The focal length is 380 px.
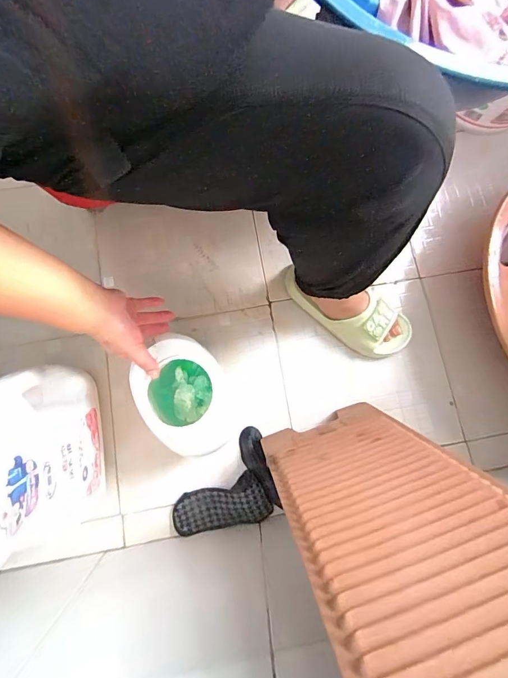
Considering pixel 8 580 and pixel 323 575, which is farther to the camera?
pixel 8 580

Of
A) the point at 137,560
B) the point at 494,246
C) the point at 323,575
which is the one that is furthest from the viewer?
the point at 137,560

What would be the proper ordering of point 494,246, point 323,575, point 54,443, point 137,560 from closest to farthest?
point 323,575 → point 54,443 → point 494,246 → point 137,560

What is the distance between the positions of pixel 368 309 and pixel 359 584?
0.43 metres

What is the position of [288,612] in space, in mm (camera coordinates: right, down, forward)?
(49, 368, 613)

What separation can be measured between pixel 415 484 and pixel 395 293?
0.42 m

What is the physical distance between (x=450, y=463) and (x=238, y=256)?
475 millimetres

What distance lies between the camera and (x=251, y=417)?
0.71 m

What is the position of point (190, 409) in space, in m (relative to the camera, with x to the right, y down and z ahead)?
(-0.105, 0.108, 0.670)

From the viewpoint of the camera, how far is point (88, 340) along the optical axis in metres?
0.70

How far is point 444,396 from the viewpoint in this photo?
743 mm

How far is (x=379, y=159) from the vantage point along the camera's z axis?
270 millimetres

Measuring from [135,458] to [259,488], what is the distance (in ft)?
0.71

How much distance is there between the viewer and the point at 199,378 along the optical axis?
0.67 metres

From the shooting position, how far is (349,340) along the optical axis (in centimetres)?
69.6

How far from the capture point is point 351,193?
1.015ft

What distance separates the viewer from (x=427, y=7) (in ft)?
1.22

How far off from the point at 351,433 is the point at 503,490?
0.737 ft

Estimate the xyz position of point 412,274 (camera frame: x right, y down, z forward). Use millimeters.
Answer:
(323, -137, 769)

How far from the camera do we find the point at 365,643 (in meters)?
0.28

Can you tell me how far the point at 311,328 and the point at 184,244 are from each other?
290mm

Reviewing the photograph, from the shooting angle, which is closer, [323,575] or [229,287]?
[323,575]

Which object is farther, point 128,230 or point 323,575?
point 128,230
